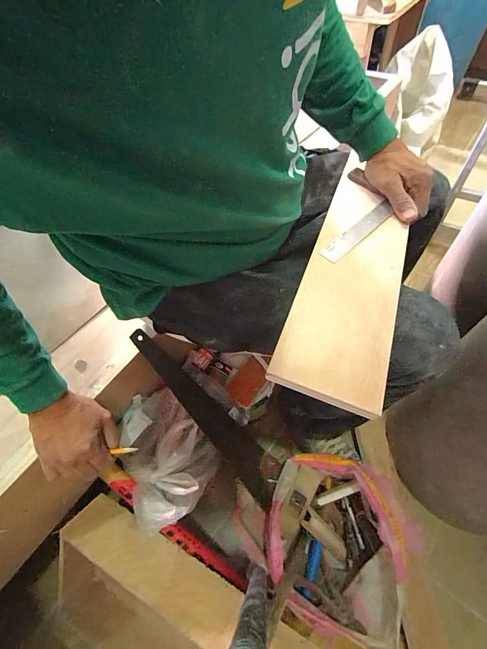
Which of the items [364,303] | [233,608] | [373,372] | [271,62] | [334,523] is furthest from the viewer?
[334,523]

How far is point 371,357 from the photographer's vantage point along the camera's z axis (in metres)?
0.330

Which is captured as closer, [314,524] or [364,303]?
[364,303]

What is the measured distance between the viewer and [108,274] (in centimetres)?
40.6

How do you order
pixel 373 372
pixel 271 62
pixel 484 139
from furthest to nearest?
pixel 484 139 → pixel 373 372 → pixel 271 62

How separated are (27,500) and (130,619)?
406 millimetres

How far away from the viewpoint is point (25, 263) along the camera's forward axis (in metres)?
0.740

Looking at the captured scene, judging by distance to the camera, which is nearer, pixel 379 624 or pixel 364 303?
pixel 364 303

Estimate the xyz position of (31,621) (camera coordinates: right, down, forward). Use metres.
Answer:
(-0.466, 0.654, 0.668)

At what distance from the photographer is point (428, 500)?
658 mm

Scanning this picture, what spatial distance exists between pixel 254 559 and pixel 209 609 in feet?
0.646

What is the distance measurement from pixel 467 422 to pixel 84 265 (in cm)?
61.7

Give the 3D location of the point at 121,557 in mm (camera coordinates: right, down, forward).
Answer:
(-209, 398, 518)

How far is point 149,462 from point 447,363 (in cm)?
49.0

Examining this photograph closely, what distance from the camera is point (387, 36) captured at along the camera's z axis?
131.2 centimetres

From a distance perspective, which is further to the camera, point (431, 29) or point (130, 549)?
point (431, 29)

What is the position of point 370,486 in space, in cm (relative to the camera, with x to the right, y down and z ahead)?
(23.9, 30.4, 57.1)

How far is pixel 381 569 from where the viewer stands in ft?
1.806

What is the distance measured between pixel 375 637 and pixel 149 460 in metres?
0.471

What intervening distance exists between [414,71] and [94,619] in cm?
183.5

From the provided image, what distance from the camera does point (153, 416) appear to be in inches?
22.91

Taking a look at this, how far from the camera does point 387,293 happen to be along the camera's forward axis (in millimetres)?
375

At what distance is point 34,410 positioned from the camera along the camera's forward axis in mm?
439
